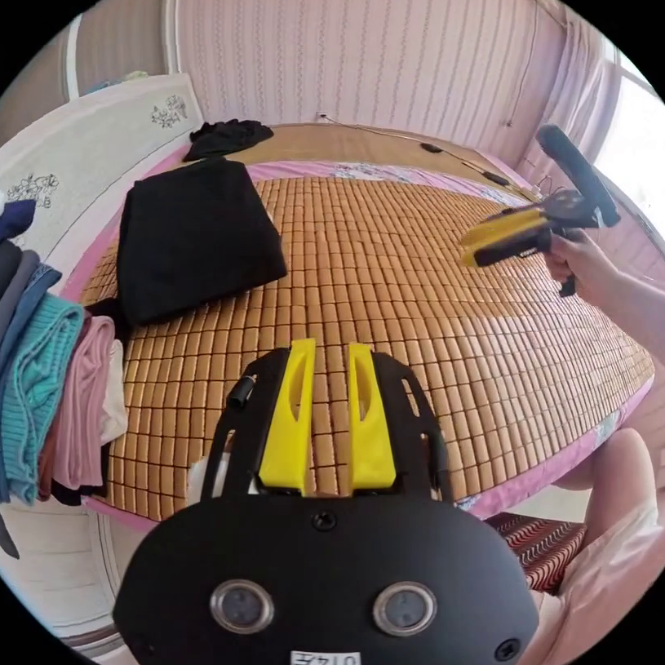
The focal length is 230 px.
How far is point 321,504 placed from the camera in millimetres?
48

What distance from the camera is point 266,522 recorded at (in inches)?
1.68

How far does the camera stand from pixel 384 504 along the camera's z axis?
47 mm

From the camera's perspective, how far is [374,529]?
41mm

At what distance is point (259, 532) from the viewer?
4.0cm

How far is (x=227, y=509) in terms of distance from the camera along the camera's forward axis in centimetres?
4.4

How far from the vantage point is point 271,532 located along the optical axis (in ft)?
0.13

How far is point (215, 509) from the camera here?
0.144ft

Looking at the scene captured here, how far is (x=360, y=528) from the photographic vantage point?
42mm
